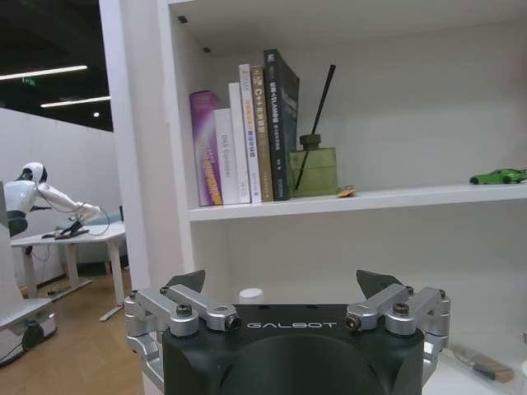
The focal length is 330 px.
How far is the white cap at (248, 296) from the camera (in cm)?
52.8
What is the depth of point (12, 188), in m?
2.487
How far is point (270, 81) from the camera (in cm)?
55.0
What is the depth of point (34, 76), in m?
6.335
